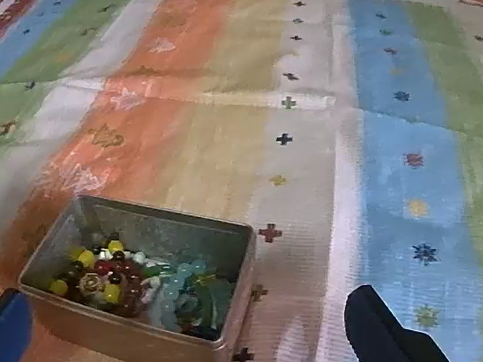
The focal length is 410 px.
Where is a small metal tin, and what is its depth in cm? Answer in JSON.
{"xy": [164, 234], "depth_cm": 30.0}
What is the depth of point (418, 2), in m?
0.634
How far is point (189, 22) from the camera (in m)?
0.599
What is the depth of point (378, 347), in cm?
9.0
